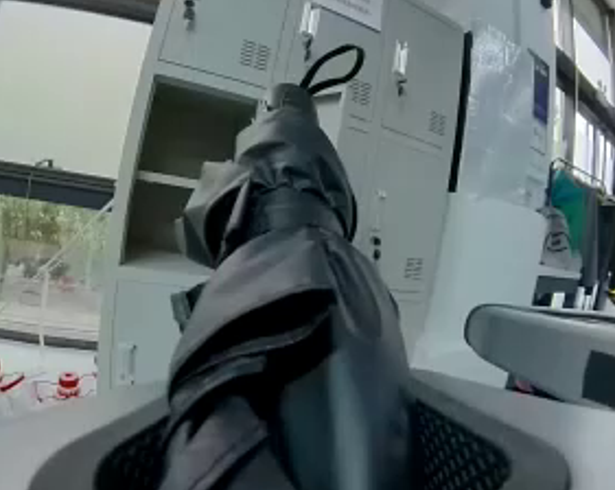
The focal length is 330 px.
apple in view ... No
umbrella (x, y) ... (294, 364)
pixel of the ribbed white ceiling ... Not in view
